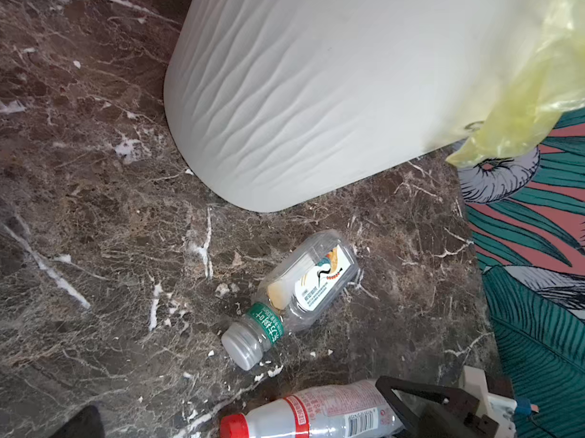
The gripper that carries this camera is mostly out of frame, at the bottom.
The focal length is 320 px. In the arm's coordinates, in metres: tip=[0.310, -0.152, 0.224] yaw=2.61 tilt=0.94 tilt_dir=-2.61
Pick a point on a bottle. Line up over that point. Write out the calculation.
Bottle: at (303, 285)
Going straight down, the gripper lands at: (110, 380)
Offset right in the picture ≈ 0.155 m
Offset up in the picture ≈ 0.077 m
Picture right, in the arm's axes = (cos(yaw), sin(yaw)) = (cos(2.61), sin(2.61)) = (-0.862, 0.507)
Picture up, in the arm's axes = (-sin(yaw), cos(yaw)) = (-0.507, -0.862)
Move = offset right × picture right + offset up × picture up = 0.155 × (-0.862, 0.507) + 0.077 × (-0.507, -0.862) = (-0.173, 0.012) m
New position = tip + move = (0.310, -0.152) + (-0.173, 0.012) = (0.137, -0.140) m
Length of the move = √((-0.173)² + 0.012²) = 0.173 m
Lined up before the move (within 0.02 m)? 0.173 ≥ 0.02, so no
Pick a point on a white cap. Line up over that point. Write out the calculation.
White cap: at (239, 342)
Going straight down, the gripper lands at: (110, 380)
Offset right in the picture ≈ 0.099 m
Offset up in the picture ≈ 0.027 m
Picture right, in the arm's axes = (cos(yaw), sin(yaw)) = (cos(2.61), sin(2.61)) = (-0.862, 0.507)
Picture up, in the arm's axes = (-sin(yaw), cos(yaw)) = (-0.507, -0.862)
Move = offset right × picture right + offset up × picture up = 0.099 × (-0.862, 0.507) + 0.027 × (-0.507, -0.862) = (-0.099, 0.027) m
New position = tip + move = (0.310, -0.152) + (-0.099, 0.027) = (0.211, -0.125) m
Length of the move = √((-0.099)² + 0.027²) = 0.103 m
Lined up before the move (within 0.02 m)? 0.103 ≥ 0.02, so no
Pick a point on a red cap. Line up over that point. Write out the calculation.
Red cap: at (233, 427)
Going straight down, the gripper lands at: (110, 380)
Offset right in the picture ≈ 0.100 m
Offset up in the picture ≈ -0.040 m
Picture right, in the arm's axes = (cos(yaw), sin(yaw)) = (cos(2.61), sin(2.61)) = (-0.862, 0.507)
Picture up, in the arm's axes = (-sin(yaw), cos(yaw)) = (-0.507, -0.862)
Move = offset right × picture right + offset up × picture up = 0.100 × (-0.862, 0.507) + (-0.040) × (-0.507, -0.862) = (-0.066, 0.085) m
New position = tip + move = (0.310, -0.152) + (-0.066, 0.085) = (0.244, -0.067) m
Length of the move = √((-0.066)² + 0.085²) = 0.108 m
Lined up before the move (within 0.02 m)? 0.108 ≥ 0.02, so no
